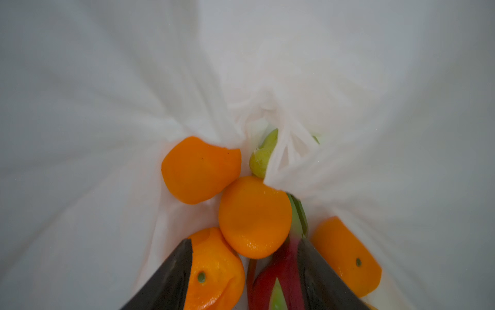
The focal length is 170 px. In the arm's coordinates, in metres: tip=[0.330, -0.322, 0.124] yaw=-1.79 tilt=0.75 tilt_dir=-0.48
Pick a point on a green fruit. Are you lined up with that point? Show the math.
Green fruit: at (256, 167)
Going straight down, the gripper lands at: (226, 231)
Gap right in the image ≈ 0.028 m
Gap up in the image ≈ 0.054 m
Image right, in the arm's axes = (cos(yaw), sin(yaw)) = (cos(-1.79), sin(-1.79)) = (-0.217, -0.976)
Image up, in the arm's axes = (-sin(yaw), cos(yaw)) = (0.976, -0.217)
Move = gap right × image right + gap up × image up = 0.028 × (-0.217, -0.976) + 0.054 × (0.976, -0.217) = (0.047, -0.039) m
Target = tip + move = (0.330, -0.322) + (0.047, -0.039) = (0.377, -0.361) m
Length of the move = √(0.047² + (-0.039)²) = 0.061 m
Lined up (within 0.02 m)? 0.061 ≥ 0.02, so no
